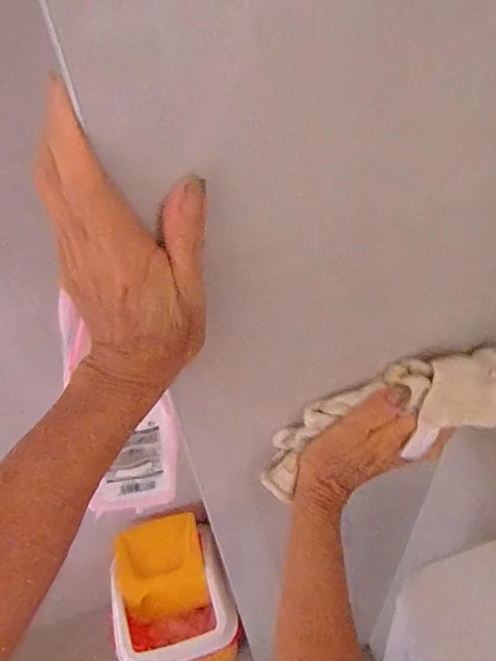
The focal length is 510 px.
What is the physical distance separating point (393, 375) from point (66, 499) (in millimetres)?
241

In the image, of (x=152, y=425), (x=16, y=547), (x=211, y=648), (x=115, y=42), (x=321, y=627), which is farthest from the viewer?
(x=115, y=42)

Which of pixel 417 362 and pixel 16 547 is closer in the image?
pixel 16 547

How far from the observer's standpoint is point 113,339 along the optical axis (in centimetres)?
26.1

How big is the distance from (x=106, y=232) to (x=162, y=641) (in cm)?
90.0

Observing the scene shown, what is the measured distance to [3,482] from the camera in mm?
245

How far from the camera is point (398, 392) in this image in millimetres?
372

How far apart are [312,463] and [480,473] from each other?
7.31 inches

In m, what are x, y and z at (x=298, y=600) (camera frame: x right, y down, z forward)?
(0.035, 0.190, 0.356)

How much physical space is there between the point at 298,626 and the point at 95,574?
0.989 metres

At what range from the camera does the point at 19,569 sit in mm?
241

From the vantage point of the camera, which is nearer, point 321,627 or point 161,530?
point 321,627

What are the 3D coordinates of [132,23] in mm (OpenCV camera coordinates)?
(-272, -724, 1194)

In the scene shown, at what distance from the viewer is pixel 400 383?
0.374 m

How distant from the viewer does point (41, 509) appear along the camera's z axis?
0.812ft

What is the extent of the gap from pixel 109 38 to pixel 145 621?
1.216 metres

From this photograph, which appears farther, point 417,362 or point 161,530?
point 161,530

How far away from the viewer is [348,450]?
1.217 ft

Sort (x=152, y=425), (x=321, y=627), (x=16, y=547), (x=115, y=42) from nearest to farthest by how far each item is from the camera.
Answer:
(x=16, y=547)
(x=321, y=627)
(x=152, y=425)
(x=115, y=42)

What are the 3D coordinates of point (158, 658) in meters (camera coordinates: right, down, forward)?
(-0.157, 0.576, 0.892)

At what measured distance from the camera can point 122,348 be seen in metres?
0.261

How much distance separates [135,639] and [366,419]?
760 mm

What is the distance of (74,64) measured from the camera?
3.720 ft
